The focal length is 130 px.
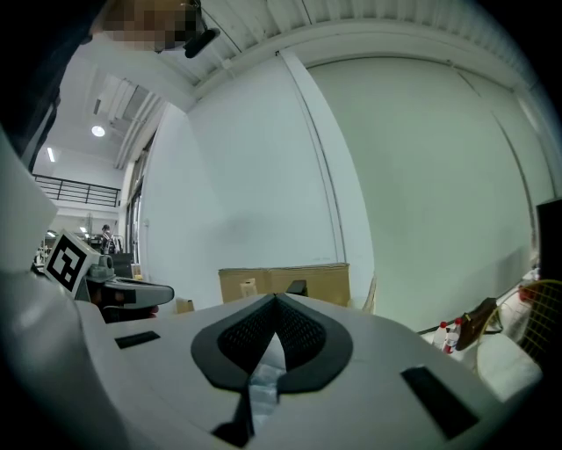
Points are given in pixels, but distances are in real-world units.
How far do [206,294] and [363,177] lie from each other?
1082 millimetres

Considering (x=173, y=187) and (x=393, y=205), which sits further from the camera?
(x=173, y=187)

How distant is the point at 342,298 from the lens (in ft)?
1.305

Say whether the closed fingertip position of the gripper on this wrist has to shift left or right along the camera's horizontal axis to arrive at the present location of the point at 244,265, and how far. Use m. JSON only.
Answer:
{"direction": "left", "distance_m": 0.166}

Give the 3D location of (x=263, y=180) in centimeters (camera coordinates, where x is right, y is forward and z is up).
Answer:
(-8.0, 59.8, 21.1)

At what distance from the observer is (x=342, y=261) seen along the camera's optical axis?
434 millimetres

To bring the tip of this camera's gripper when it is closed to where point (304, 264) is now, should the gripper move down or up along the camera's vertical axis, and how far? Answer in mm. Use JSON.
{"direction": "down", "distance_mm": 96}

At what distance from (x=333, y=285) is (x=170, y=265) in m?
1.203

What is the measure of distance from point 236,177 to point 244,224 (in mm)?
260

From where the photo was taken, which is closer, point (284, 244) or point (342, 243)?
point (342, 243)

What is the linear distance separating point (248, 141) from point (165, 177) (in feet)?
3.571

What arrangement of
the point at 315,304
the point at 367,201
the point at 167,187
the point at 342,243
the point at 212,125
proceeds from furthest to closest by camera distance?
1. the point at 167,187
2. the point at 212,125
3. the point at 367,201
4. the point at 342,243
5. the point at 315,304

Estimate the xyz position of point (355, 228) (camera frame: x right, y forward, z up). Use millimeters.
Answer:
(253, 417, -11)

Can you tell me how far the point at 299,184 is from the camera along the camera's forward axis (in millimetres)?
533

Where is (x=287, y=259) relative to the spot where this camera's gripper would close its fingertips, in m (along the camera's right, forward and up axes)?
(0.034, 0.420, -0.085)

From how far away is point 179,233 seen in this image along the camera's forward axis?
2.786 feet

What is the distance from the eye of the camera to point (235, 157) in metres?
0.680

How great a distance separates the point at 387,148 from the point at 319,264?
66.6 centimetres

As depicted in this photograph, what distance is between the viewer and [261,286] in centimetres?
53.5

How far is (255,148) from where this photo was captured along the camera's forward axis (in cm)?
63.4

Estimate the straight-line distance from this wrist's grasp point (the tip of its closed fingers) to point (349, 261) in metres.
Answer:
0.397

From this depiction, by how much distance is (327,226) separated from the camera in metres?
0.478

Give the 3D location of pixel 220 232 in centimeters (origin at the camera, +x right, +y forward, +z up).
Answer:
(-32.3, 67.6, -3.6)

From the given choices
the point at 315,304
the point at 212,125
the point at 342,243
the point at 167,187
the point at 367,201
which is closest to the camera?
the point at 315,304

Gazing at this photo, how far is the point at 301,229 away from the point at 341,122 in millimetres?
663

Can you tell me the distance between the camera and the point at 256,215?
23.51 inches

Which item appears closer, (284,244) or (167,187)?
(284,244)
